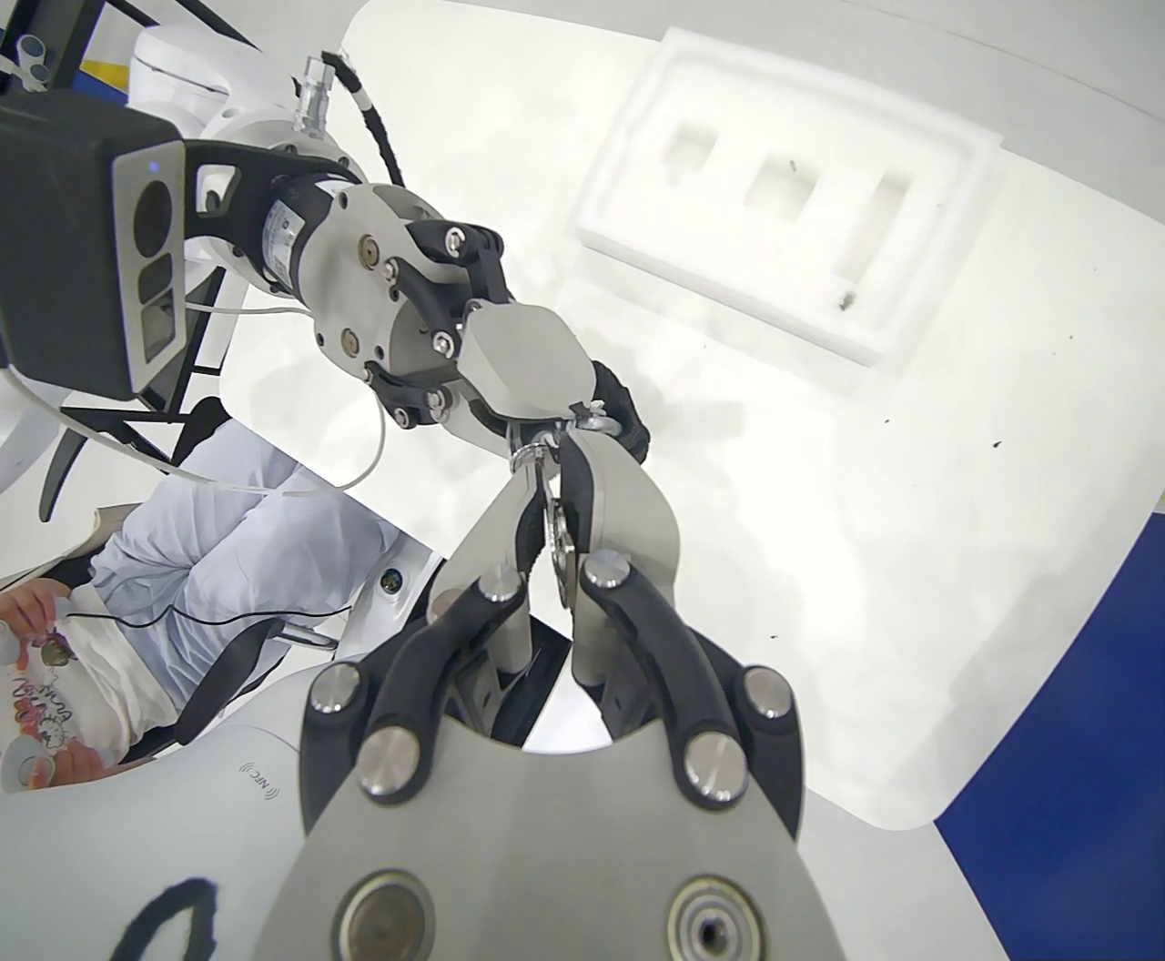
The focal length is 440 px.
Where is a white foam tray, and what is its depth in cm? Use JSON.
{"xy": [806, 198], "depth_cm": 36.5}
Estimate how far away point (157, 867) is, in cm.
23.4
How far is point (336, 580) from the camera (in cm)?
72.0
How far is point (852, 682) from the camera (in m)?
0.39
